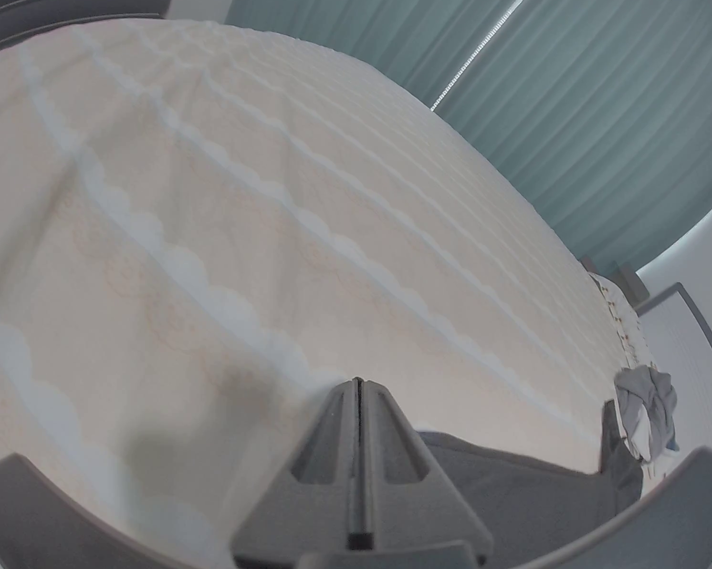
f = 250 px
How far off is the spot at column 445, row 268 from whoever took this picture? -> 20.7 centimetres.
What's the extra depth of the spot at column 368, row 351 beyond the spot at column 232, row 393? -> 4.2 centimetres.
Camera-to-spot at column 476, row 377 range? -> 15.9 centimetres.
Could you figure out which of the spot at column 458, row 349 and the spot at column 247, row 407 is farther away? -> The spot at column 458, row 349.
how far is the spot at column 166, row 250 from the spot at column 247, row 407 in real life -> 7.6 centimetres.
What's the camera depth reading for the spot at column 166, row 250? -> 9.4 centimetres.
